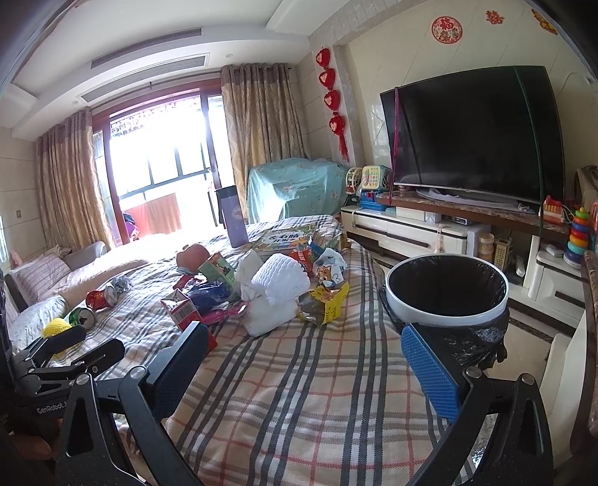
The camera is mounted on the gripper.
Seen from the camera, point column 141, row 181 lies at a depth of three hundred seven centimetres.
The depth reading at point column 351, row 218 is one hundred eighty-three centimetres.
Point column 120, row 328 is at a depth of thirty-four centimetres.
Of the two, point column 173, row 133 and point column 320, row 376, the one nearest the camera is point column 320, row 376.
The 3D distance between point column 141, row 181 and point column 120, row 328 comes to three hundred ninety-two centimetres.
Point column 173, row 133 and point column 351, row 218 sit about three hundred twenty-five centimetres from each other.
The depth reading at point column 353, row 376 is twenty-one centimetres.
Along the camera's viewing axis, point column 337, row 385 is twenty centimetres out.
